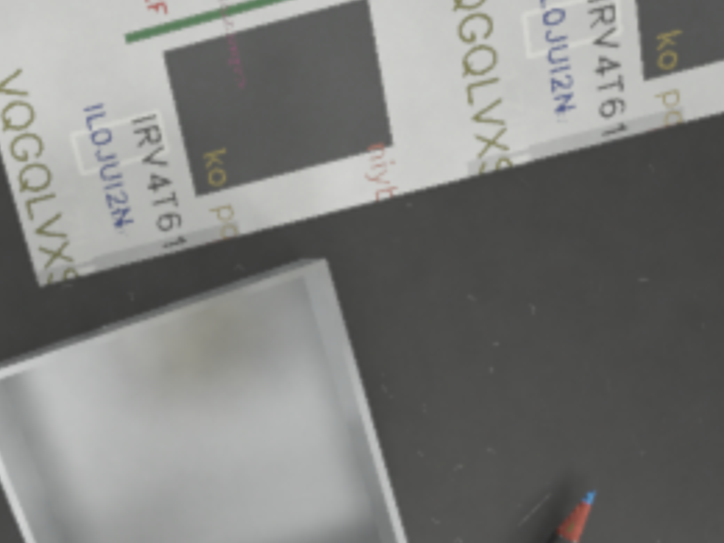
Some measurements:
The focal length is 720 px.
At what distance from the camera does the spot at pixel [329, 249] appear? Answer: 309 millimeters
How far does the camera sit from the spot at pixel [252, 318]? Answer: 298 millimeters
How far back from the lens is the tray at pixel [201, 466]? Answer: 294 millimeters
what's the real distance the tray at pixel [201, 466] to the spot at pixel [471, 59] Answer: 193 millimeters
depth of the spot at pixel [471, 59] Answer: 321 millimeters
